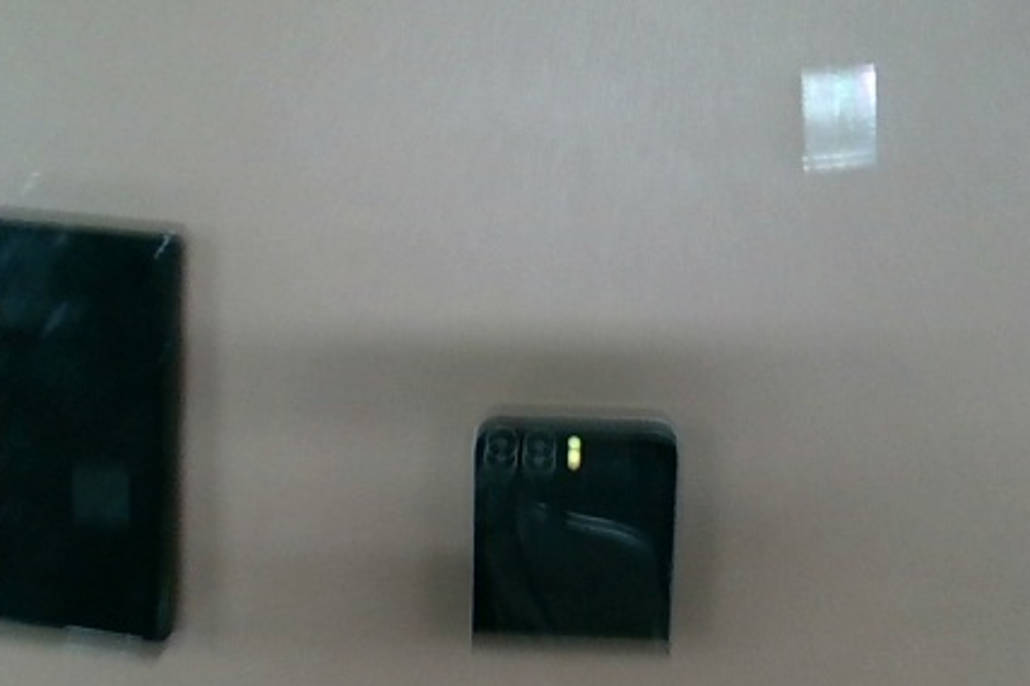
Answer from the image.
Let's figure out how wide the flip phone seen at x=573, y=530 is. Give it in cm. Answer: Roughly 6.9 cm
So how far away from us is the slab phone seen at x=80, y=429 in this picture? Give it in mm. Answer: Roughly 333 mm
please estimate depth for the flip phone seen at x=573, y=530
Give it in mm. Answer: Roughly 321 mm
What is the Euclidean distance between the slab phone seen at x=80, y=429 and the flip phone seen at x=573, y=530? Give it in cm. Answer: Roughly 17.9 cm
